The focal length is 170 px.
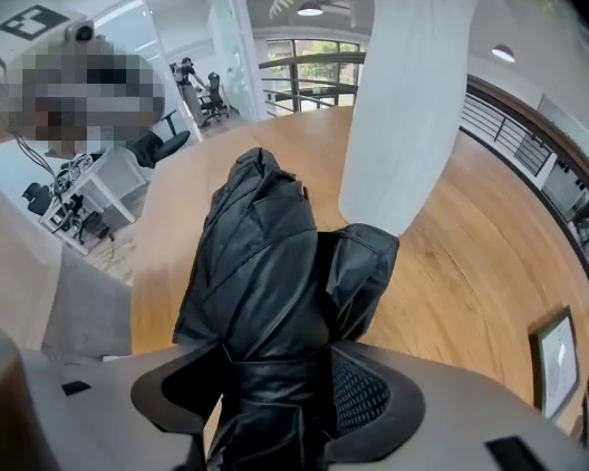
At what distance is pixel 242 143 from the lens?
0.347 meters

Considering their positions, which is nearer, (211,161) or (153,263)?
(153,263)

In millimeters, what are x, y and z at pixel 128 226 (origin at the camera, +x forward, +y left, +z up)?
(1213, 1598, 137)

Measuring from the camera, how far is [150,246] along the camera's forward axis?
0.209m

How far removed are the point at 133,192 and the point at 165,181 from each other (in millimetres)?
2057

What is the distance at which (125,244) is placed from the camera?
110.2cm

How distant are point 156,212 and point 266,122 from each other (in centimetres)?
34.3

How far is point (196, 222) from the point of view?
0.227 meters

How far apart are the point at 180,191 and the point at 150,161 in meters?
1.500

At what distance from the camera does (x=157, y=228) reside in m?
0.227

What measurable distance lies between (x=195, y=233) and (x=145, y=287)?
0.105 metres

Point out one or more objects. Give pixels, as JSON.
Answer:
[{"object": "umbrella", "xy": [260, 248]}]

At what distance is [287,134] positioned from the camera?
358 mm

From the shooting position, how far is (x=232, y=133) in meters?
0.379

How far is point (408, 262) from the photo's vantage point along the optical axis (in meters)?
0.175

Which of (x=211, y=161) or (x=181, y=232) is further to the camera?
(x=211, y=161)

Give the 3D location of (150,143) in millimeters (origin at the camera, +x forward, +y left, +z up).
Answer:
(1123, 1260, 868)
